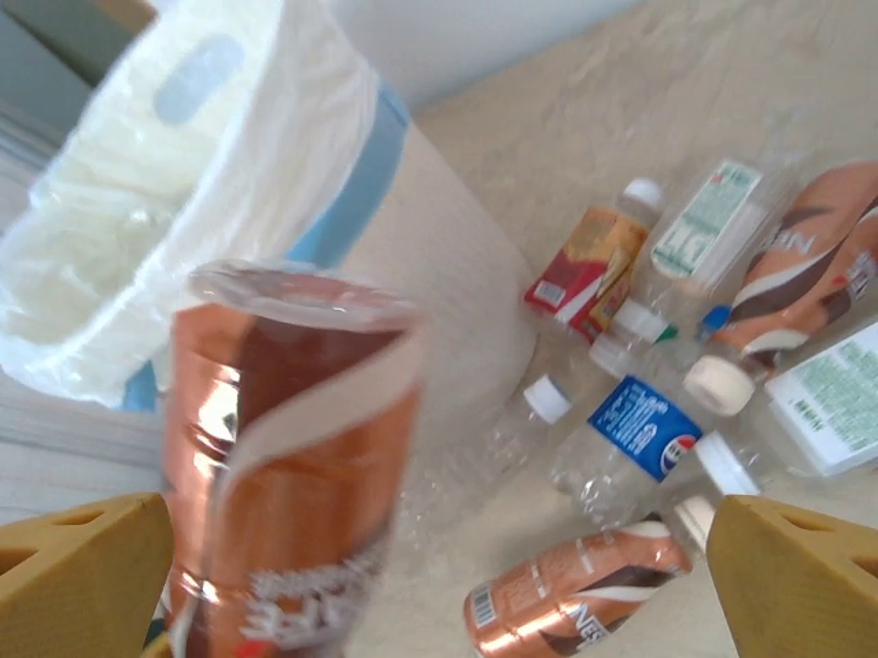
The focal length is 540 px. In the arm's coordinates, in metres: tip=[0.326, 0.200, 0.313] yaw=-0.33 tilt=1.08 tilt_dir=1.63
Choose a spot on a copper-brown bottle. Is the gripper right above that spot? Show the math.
Copper-brown bottle: pixel (288, 453)
Going straight down, the gripper lands at: (745, 585)
Error right in the picture ~ -0.027 m
Error up in the picture ~ 0.013 m
Picture right, in the arm's axes = (cos(yaw), sin(yaw)) = (cos(-0.33), sin(-0.33)) = (0.946, -0.324)
Picture up, in the arm's axes = (-sin(yaw), cos(yaw)) = (0.324, 0.946)
Move = error right * picture right + error up * picture up = -0.027 * (0.946, -0.324) + 0.013 * (0.324, 0.946) = (-0.021, 0.021) m
Goal = tip + move = (0.326, 0.200) + (-0.021, 0.021) = (0.305, 0.221) m
Length of the move = sqrt((-0.021)**2 + 0.021**2) = 0.030 m
Lined up (within 0.02 m)? 0.030 >= 0.02, so no
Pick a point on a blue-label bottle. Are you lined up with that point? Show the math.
Blue-label bottle: pixel (638, 418)
Going straight down, the gripper lands at: (745, 585)
Error right in the picture ~ -0.029 m
Error up in the picture ~ 0.090 m
Picture right, in the arm's axes = (cos(yaw), sin(yaw)) = (cos(-0.33), sin(-0.33)) = (0.946, -0.324)
Picture up, in the arm's axes = (-sin(yaw), cos(yaw)) = (0.324, 0.946)
Move = error right * picture right + error up * picture up = -0.029 * (0.946, -0.324) + 0.090 * (0.324, 0.946) = (0.002, 0.095) m
Goal = tip + move = (0.326, 0.200) + (0.002, 0.095) = (0.328, 0.295) m
Length of the move = sqrt(0.002**2 + 0.095**2) = 0.095 m
Lined up (within 0.02 m)? 0.095 >= 0.02, so no
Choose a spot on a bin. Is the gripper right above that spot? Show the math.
Bin: pixel (453, 274)
Going straight down, the gripper lands at: (745, 585)
Error right in the picture ~ -0.105 m
Error up in the picture ~ 0.176 m
Picture right, in the arm's axes = (cos(yaw), sin(yaw)) = (cos(-0.33), sin(-0.33)) = (0.946, -0.324)
Picture up, in the arm's axes = (-sin(yaw), cos(yaw)) = (0.324, 0.946)
Move = error right * picture right + error up * picture up = -0.105 * (0.946, -0.324) + 0.176 * (0.324, 0.946) = (-0.042, 0.201) m
Goal = tip + move = (0.326, 0.200) + (-0.042, 0.201) = (0.284, 0.401) m
Length of the move = sqrt((-0.042)**2 + 0.201**2) = 0.205 m
Lined up (within 0.02 m)? 0.205 >= 0.02, so no
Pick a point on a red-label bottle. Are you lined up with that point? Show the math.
Red-label bottle: pixel (583, 267)
Going straight down, the gripper lands at: (745, 585)
Error right in the picture ~ -0.047 m
Error up in the picture ~ 0.202 m
Picture right, in the arm's axes = (cos(yaw), sin(yaw)) = (cos(-0.33), sin(-0.33)) = (0.946, -0.324)
Picture up, in the arm's axes = (-sin(yaw), cos(yaw)) = (0.324, 0.946)
Move = error right * picture right + error up * picture up = -0.047 * (0.946, -0.324) + 0.202 * (0.324, 0.946) = (0.021, 0.206) m
Goal = tip + move = (0.326, 0.200) + (0.021, 0.206) = (0.347, 0.406) m
Length of the move = sqrt(0.021**2 + 0.206**2) = 0.207 m
Lined up (within 0.02 m)? 0.207 >= 0.02, so no
